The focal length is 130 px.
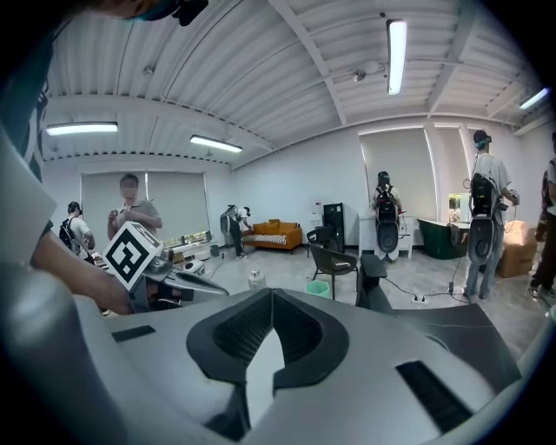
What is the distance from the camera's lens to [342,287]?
4.910 ft

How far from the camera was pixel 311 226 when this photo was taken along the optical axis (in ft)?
9.548

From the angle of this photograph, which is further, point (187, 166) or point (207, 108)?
point (187, 166)

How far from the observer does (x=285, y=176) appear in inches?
128.91

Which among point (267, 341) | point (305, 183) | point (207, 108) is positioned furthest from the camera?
point (305, 183)

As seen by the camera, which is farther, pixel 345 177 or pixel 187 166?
pixel 187 166

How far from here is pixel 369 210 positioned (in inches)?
94.54

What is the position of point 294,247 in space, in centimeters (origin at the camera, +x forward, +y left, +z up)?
(303.7, -42.0, -56.6)

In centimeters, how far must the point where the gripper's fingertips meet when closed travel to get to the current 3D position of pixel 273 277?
205.9

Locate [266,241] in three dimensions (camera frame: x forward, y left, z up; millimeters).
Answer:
(3214, 244, -445)

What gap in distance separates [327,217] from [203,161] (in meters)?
3.804

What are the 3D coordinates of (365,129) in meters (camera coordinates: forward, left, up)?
(2.146, -1.909, 2.000)

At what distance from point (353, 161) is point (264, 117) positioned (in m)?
2.010

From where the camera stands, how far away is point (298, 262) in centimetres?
245.7

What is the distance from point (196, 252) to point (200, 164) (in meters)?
2.555

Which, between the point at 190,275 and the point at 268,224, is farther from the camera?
the point at 268,224

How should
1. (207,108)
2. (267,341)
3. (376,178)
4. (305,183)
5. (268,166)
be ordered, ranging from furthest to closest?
(268,166) > (305,183) > (376,178) > (207,108) > (267,341)

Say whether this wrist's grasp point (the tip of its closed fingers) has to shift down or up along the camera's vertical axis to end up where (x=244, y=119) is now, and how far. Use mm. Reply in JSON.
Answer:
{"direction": "up", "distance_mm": 2016}

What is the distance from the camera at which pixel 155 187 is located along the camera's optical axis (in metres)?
2.621

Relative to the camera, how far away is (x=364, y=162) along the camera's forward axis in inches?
91.08

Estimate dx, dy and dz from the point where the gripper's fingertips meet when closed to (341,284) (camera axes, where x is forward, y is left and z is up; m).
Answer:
(1.454, -0.886, -0.770)

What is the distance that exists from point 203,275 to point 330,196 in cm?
307.8

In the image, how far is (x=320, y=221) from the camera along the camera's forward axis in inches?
106.80

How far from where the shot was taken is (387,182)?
1724 mm

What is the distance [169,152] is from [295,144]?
3.192 meters

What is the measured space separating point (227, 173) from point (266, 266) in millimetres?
3399

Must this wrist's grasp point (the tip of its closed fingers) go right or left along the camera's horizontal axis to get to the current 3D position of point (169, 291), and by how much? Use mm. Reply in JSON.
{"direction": "left", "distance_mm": 145}
